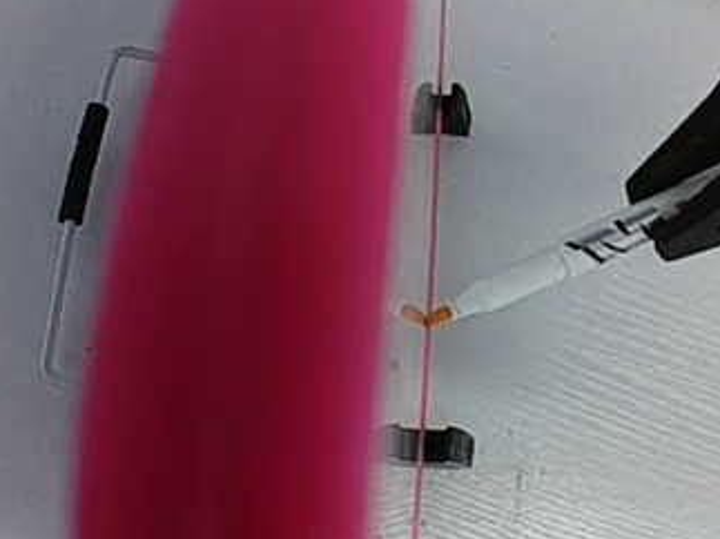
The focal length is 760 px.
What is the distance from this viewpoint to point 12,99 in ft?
1.074

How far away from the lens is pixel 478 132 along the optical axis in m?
0.364

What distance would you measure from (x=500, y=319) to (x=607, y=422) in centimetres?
6.7

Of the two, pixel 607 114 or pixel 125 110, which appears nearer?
pixel 125 110

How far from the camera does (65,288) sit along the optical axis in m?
0.302

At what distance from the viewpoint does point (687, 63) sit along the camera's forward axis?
0.410m

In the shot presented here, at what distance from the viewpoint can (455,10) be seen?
390mm

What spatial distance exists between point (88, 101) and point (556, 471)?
26.8cm

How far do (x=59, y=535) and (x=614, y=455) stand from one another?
0.762ft

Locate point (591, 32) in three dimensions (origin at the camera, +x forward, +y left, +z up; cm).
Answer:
(40.3, -13.2, 13.4)

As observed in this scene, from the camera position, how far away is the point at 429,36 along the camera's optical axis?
1.245 feet

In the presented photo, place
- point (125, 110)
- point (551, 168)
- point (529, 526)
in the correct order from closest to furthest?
point (529, 526) < point (125, 110) < point (551, 168)

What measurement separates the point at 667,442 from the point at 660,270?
3.35 inches

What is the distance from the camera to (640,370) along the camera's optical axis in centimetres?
33.3

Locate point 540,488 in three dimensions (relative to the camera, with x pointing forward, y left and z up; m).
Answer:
(0.305, -0.075, -0.093)

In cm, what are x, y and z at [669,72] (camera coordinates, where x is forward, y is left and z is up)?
(40.4, -18.0, 11.2)

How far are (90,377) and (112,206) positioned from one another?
0.077m

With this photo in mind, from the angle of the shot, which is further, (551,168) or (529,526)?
(551,168)

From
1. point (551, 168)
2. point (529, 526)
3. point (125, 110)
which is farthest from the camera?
point (551, 168)

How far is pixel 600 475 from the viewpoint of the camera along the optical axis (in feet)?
1.021

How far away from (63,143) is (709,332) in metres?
0.320

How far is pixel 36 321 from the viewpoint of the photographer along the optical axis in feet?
0.967
